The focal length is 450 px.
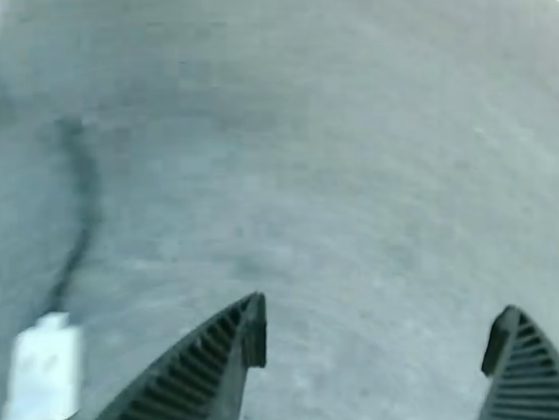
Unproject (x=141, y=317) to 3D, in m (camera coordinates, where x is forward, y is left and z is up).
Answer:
(0.287, 0.086, -0.067)

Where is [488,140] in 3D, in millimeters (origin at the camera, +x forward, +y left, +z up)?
(333, -155, 52)

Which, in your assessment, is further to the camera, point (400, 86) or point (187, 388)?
point (400, 86)

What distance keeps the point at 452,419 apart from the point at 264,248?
0.528 feet

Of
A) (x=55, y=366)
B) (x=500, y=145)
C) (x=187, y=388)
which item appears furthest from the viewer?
(x=500, y=145)

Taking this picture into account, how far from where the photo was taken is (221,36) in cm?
33.5

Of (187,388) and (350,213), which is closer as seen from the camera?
(187,388)

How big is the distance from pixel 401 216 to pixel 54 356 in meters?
0.238

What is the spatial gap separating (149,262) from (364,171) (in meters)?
0.157

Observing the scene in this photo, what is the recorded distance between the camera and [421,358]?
0.288m

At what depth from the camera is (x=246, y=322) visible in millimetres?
116

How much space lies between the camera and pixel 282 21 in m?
0.342

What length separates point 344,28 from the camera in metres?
0.345

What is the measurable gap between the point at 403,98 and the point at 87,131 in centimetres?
22.2

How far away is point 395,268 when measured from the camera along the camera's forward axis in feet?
0.996

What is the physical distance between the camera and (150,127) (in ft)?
1.037

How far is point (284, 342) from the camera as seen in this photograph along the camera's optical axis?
11.31 inches

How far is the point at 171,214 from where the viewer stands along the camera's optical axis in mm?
303

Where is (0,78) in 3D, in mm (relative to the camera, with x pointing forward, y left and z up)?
(318, 186, 88)

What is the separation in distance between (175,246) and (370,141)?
0.504ft

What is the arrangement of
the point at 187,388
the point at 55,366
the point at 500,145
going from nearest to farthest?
1. the point at 187,388
2. the point at 55,366
3. the point at 500,145

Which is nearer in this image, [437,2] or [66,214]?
[66,214]

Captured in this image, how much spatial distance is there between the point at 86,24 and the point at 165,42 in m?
0.055
